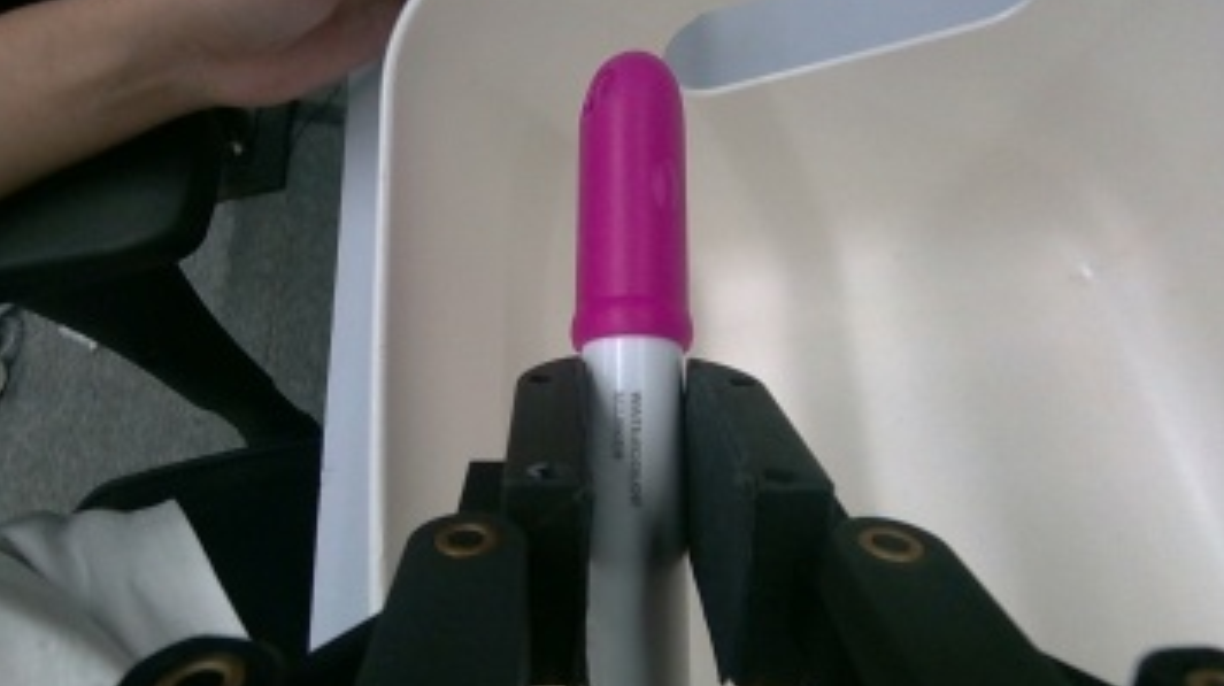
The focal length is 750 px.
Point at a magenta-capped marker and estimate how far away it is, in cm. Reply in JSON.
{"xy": [632, 305], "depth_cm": 10.7}
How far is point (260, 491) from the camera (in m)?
0.412
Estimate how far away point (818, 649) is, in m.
0.073
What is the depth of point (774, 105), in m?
0.184
